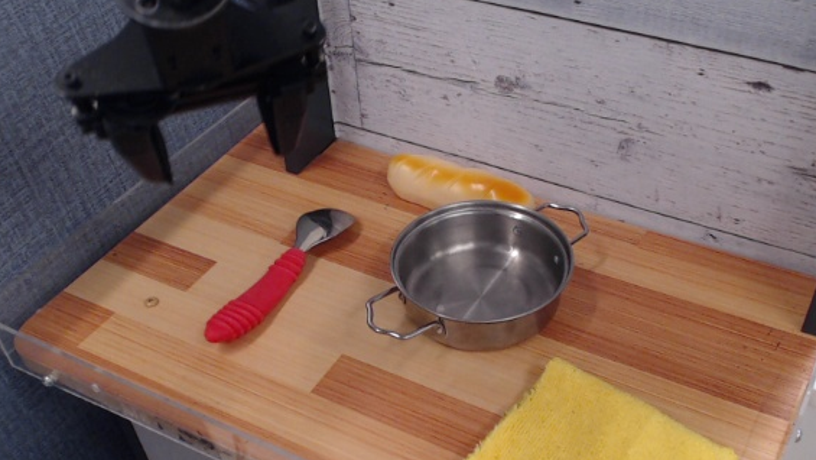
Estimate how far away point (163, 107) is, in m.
0.355
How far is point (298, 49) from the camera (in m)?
0.347
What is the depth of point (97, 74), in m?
0.332
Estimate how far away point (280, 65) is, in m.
0.356
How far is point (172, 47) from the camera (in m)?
0.315
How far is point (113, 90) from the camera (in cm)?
33.0
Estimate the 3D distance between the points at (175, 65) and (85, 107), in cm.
4.5
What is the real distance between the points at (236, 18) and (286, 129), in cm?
5.2
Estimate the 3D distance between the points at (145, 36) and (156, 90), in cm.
2.3
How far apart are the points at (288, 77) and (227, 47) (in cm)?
3.7
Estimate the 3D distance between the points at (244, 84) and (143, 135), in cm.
4.5
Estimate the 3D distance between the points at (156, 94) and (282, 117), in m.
0.051
